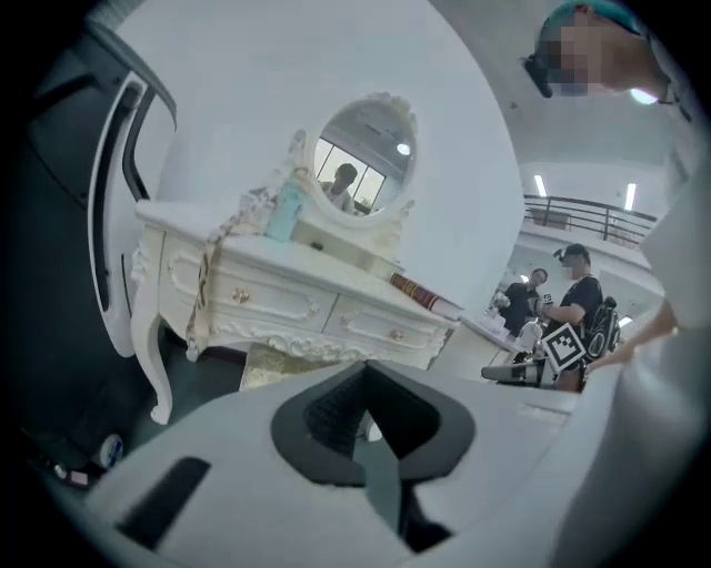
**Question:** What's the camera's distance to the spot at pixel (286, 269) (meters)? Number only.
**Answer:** 0.30

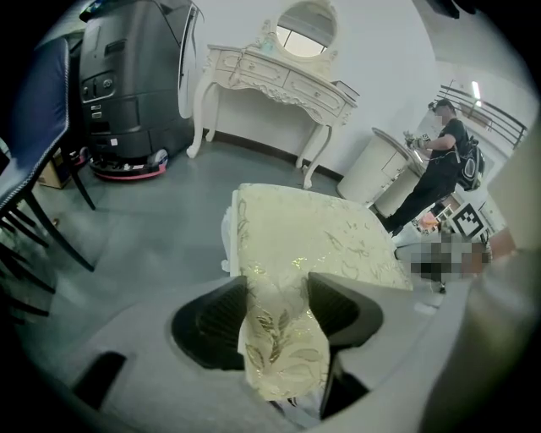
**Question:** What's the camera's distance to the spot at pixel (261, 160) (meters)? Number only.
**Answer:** 1.12

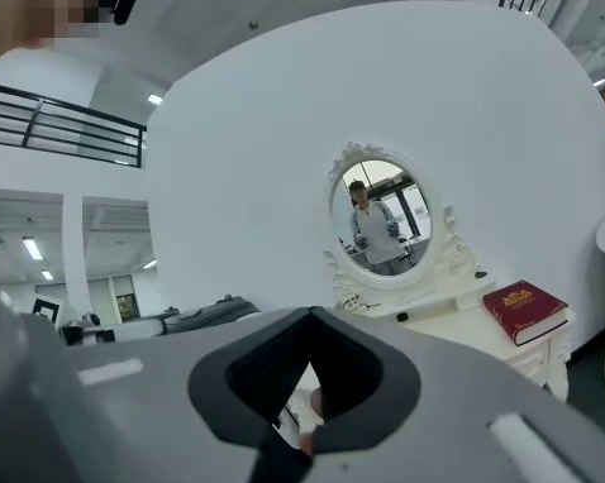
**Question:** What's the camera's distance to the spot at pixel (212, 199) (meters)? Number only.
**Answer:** 1.26

